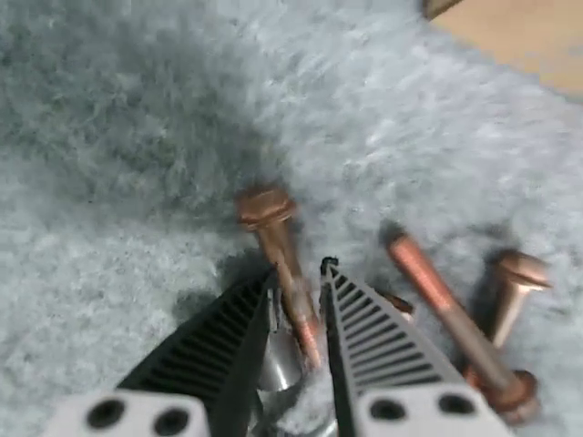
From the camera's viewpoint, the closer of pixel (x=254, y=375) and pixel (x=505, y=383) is pixel (x=254, y=375).
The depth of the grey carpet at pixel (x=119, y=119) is 0.13m.
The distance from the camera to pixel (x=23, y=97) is 0.12m.
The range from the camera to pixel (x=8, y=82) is 0.12m.
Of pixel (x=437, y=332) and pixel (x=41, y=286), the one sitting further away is pixel (x=437, y=332).
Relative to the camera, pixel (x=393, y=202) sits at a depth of 0.14m.
